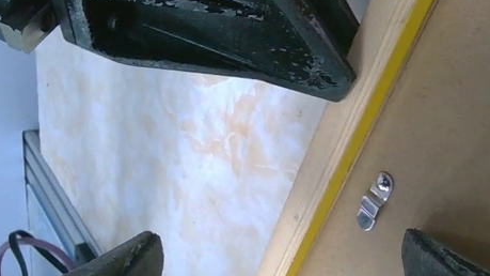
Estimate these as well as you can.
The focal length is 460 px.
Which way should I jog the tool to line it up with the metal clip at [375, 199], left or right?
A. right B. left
A
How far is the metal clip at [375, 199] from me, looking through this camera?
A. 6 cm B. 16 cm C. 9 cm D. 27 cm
B
